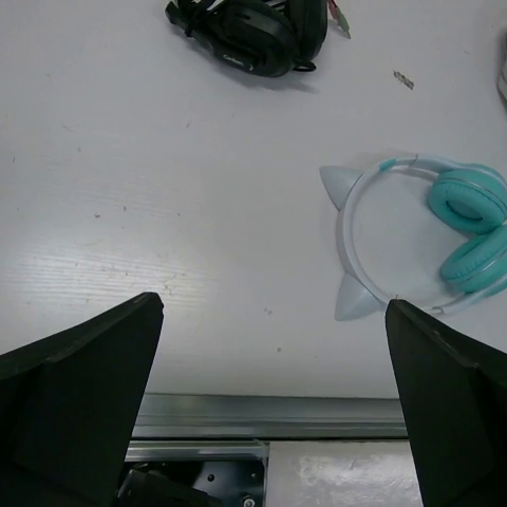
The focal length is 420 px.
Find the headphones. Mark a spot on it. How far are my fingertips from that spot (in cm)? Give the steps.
Where the fingertips would meet: at (271, 303), depth ≈ 14.9 cm
Headphones: at (263, 41), depth ≈ 40.9 cm
Forward = object depth - fingertip depth = 40.9 - 14.9 = 26.0 cm
Right of the fingertips ≈ -1.9 cm
Down from the fingertips ≈ -23.0 cm
Distance = √(forward² + right² + down²) = √(26.0² + (-1.9)² + (-23.0)²) = 34.8 cm
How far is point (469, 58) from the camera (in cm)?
55.5
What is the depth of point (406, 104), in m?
0.515
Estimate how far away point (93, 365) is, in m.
0.100
